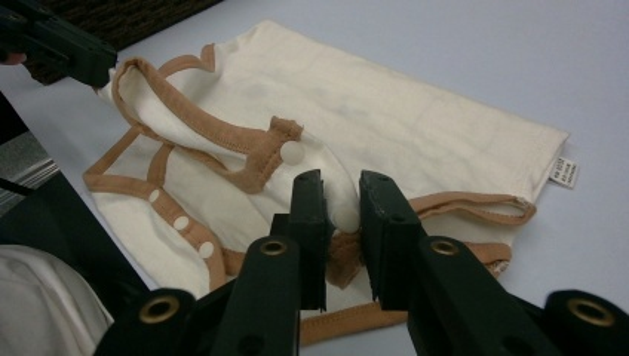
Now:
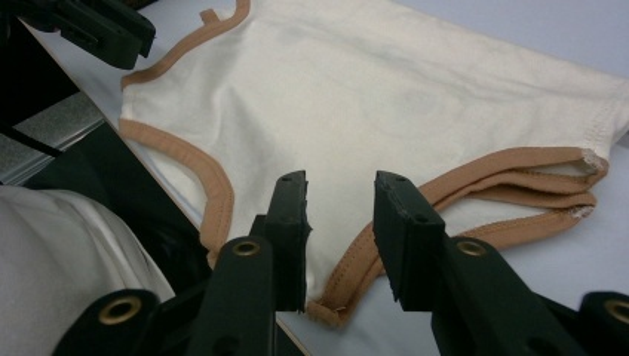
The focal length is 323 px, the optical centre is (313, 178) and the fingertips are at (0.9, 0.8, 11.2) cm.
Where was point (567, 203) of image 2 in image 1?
[490, 257]
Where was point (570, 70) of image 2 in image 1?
[500, 119]
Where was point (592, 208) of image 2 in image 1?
[507, 263]
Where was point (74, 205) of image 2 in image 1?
[29, 264]
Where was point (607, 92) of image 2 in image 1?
[531, 140]
